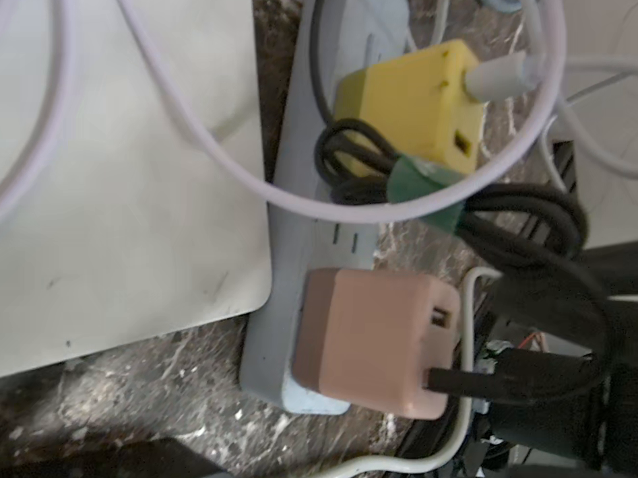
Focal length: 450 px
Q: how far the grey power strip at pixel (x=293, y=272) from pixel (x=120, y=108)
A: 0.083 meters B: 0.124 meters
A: A
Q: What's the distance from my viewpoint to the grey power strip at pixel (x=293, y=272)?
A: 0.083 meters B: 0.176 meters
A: B
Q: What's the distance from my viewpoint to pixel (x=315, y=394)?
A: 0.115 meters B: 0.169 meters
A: B
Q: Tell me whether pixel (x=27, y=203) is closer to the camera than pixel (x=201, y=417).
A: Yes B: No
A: A
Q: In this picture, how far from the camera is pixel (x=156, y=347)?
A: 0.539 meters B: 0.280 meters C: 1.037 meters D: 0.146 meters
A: D
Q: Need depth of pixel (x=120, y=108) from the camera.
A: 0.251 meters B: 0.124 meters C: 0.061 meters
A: B
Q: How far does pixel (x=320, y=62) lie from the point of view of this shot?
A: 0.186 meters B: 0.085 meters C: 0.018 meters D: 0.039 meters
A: A
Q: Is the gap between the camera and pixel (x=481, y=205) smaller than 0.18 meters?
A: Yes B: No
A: A
